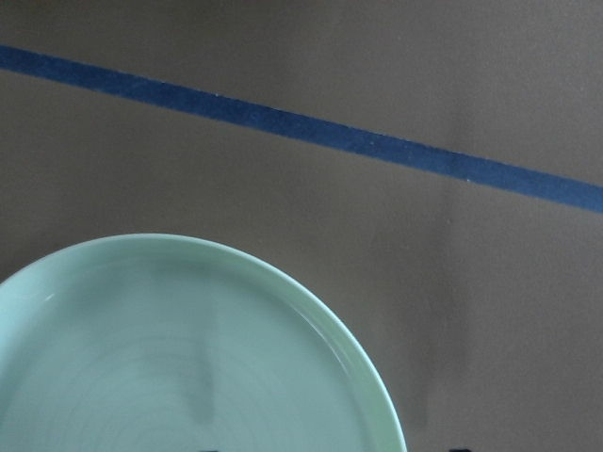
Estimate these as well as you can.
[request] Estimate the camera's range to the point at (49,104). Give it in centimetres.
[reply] 18.0 cm
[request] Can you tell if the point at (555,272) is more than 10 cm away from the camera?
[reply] yes
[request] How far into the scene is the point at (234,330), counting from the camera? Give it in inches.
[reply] 6.7 in
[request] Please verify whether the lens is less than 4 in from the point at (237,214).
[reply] no
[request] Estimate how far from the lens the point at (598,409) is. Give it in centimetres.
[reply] 16.4 cm
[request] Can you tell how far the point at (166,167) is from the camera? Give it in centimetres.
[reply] 17.7 cm
